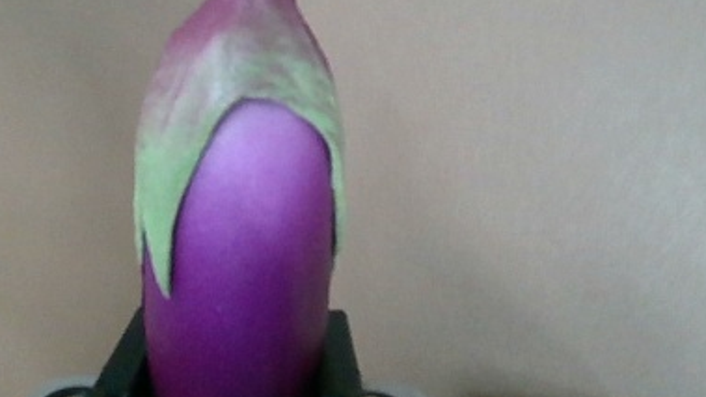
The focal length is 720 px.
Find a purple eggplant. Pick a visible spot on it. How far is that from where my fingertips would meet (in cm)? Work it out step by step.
Where the fingertips would meet: pixel (240, 378), depth ~ 16.4 cm
Purple eggplant: pixel (239, 213), depth ~ 10.3 cm
Forward = object depth - fingertip depth = 10.3 - 16.4 = -6.1 cm
Right of the fingertips ~ 0.4 cm
Down from the fingertips ~ -4.7 cm
Distance = sqrt(forward**2 + right**2 + down**2) = sqrt((-6.1)**2 + 0.4**2 + (-4.7)**2) = 7.7 cm
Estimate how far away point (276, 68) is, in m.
0.105
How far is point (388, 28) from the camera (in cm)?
29.0
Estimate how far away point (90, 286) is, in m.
0.328
